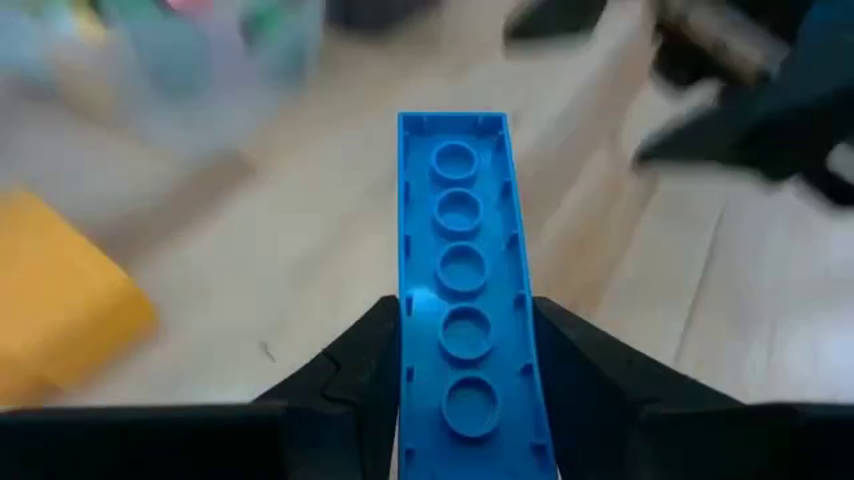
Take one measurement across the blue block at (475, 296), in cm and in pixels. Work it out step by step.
Actual size ≈ 3.1 cm
Opposite edges: (399, 296), (530, 296)
Apparent size = 530 - 399 = 131 px
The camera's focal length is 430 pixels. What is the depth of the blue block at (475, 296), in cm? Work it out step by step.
Depth = focal length · actual size / apparent size = 430 · 3.1 / 131 = 10.2 cm
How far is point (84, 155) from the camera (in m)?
0.20
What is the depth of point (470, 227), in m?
0.11
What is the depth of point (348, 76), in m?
0.28
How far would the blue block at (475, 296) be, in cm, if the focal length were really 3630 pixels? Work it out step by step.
Depth = focal length · actual size / apparent size = 3630 · 3.1 / 131 = 85.9 cm
